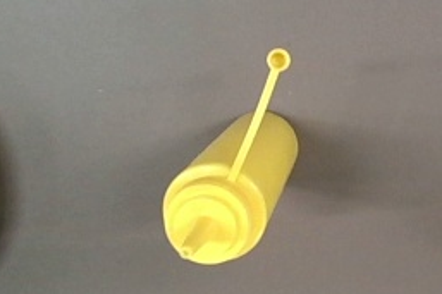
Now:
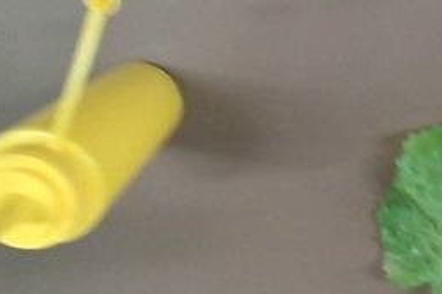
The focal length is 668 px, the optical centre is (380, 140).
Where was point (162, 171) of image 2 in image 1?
[277, 206]
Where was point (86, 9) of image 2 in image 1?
[222, 65]
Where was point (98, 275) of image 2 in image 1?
out of view
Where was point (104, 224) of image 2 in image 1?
hidden
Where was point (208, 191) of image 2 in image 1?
[317, 225]
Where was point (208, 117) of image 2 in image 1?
[321, 160]
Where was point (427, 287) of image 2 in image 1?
out of view
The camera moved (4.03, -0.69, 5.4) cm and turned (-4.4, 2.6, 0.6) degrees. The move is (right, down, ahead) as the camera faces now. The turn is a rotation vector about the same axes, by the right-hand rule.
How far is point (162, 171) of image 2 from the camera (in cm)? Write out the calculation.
Same point in image 1: (277, 206)
Lens distortion: small
Corrected for the turn = (277, 206) rotated by (4.4, -2.6, -0.6) degrees = (247, 156)
Parallax in x = 247 - 162 = 85 px
Pixels from centre = 247 - 380 = -133 px
Depth = (focal length × move right - pixels from centre × move ahead) / parallax = (668 × 4.03 - (-133) × 5.4) / 85 = (2692.04 - (-718.2)) / 85 = 3410.24 / 85 = 40.1 cm
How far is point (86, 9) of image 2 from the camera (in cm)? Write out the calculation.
Same point in image 1: (222, 65)
Lens distortion: small
Corrected for the turn = (222, 65) rotated by (4.4, -2.6, -0.6) degrees = (186, 13)
Parallax in x = 186 - 86 = 100 px
Pixels from centre = 186 - 380 = -194 px
Depth = (focal length × move right - pixels from centre × move ahead) / parallax = (668 × 4.03 - (-194) × 5.4) / 100 = (2692.04 - (-1047.6)) / 100 = 3739.64 / 100 = 37.4 cm
